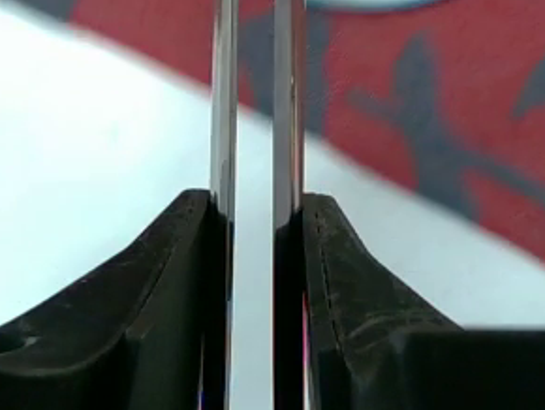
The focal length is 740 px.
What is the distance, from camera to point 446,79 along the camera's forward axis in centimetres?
32.9

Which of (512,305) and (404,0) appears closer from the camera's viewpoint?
(404,0)

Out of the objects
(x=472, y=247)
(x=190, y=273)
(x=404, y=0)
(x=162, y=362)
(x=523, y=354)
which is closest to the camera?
(x=523, y=354)

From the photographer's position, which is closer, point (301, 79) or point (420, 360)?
point (420, 360)

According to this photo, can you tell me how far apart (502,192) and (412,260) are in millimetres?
53

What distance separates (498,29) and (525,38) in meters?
0.013

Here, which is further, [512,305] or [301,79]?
[512,305]

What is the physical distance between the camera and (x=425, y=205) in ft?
1.141

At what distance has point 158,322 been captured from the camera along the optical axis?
9.3 centimetres

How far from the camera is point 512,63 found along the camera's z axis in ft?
1.079

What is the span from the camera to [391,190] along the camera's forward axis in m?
0.345

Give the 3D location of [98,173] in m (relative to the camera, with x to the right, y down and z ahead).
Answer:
(-0.079, -0.015, 0.338)

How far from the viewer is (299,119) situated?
1.087 ft

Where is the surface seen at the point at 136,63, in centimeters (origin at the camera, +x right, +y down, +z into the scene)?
(-6.1, -6.4, 32.7)

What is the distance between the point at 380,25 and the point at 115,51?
0.119 metres

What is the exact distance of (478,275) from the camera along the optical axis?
35.8 centimetres

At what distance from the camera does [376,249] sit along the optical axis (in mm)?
352

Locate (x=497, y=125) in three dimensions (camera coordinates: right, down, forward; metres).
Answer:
(0.103, -0.037, 0.336)

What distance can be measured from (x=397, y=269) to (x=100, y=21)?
17.8cm

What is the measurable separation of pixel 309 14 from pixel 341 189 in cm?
8.2

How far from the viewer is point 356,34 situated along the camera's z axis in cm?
32.2

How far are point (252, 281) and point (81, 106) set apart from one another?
112 millimetres

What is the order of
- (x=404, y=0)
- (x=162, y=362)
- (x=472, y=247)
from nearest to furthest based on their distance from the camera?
1. (x=162, y=362)
2. (x=404, y=0)
3. (x=472, y=247)
